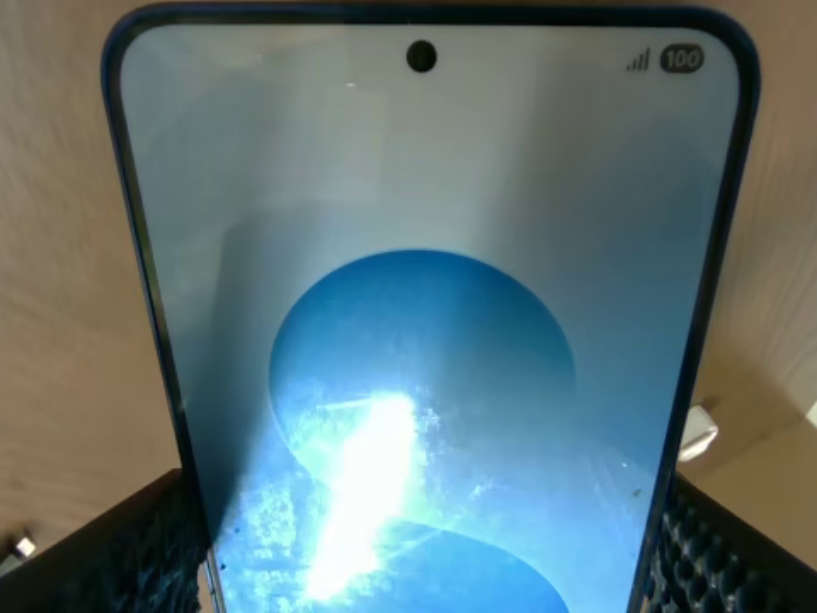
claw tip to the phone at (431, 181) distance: 5.7 cm
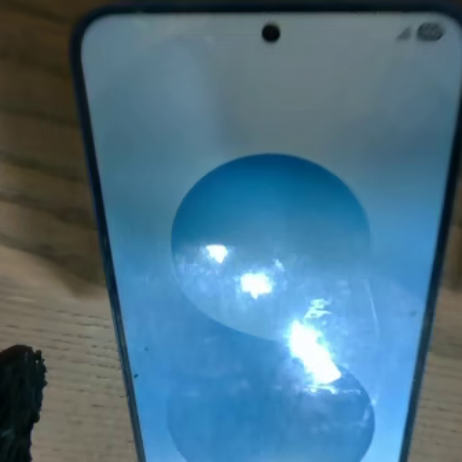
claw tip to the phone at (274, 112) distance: 5.4 cm
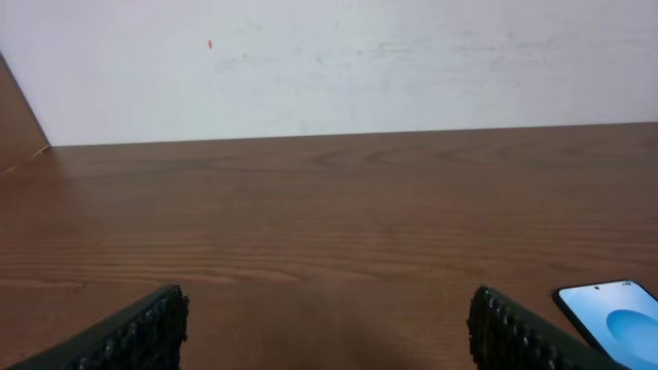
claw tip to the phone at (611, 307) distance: 29.4 cm
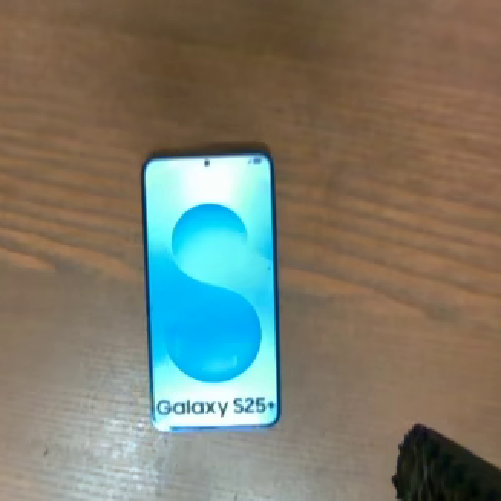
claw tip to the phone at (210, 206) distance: 20.1 cm
